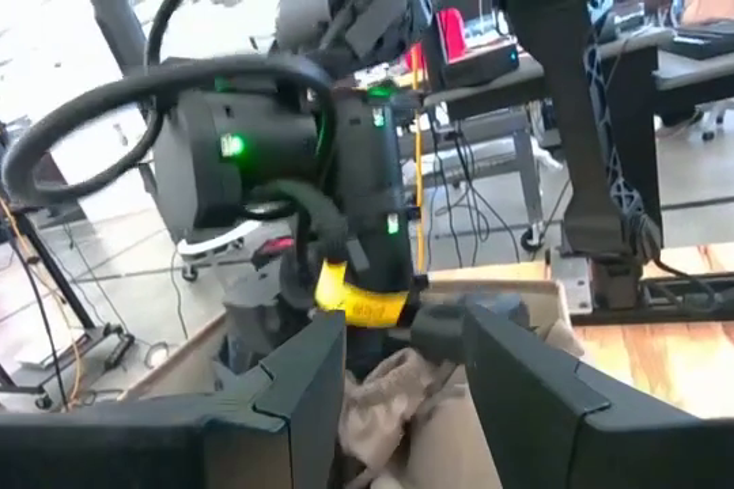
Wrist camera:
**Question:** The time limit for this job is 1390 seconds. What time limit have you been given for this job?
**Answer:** The time limit for this job is 1390 seconds.

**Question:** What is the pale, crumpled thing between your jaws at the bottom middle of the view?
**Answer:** A piece of tan fabric

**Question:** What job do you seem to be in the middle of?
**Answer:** Handling fabric items in a bin

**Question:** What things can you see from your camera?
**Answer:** I can see dark gripper jaws, a black robot arm with green lights and a yellow label, a bin with fabric in it, cables, and desks.

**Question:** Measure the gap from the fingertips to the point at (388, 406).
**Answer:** The separation between the fingertips and the point at (388, 406) measures 14.4 cm.

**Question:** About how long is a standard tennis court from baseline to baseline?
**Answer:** A standard tennis court is about 23.8 metres long.

